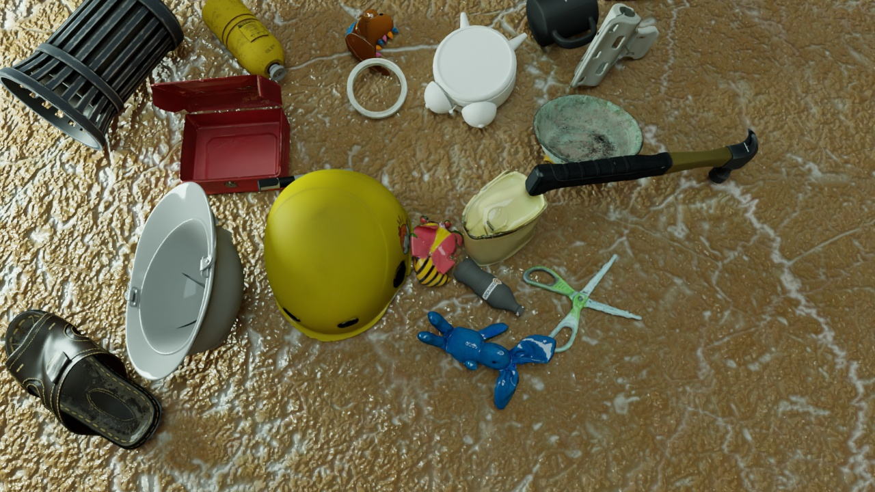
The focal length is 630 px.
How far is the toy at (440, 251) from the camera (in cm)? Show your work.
Endpoints: (425, 216), (425, 285)
Actual span ≈ 9.8 cm
Apparent span = 285 − 216 = 69 px
Distance = focal length × actual span / apparent span = 630 × 9.8 / 69 = 89.5 cm
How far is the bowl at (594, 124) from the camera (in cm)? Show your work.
Endpoints: (534, 133), (636, 120)
Actual span ≈ 14.9 cm
Apparent span = √((636 − 534)² + (133 − 120)²) = 103 px
Distance = focal length × actual span / apparent span = 630 × 14.9 / 103 = 91.1 cm
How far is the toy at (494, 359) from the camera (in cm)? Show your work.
Endpoints: (428, 312), (515, 389)
Actual span ≈ 15.3 cm
Apparent span = √((515 − 428)² + (389 − 312)²) = 116 px
Distance = focal length × actual span / apparent span = 630 × 15.3 / 116 = 83.1 cm
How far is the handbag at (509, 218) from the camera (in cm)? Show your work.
Endpoints: (472, 259), (543, 195)
Actual span ≈ 13.0 cm
Apparent span = √((543 − 472)² + (259 − 195)²) = 96 px
Distance = focal length × actual span / apparent span = 630 × 13.0 / 96 = 85.3 cm
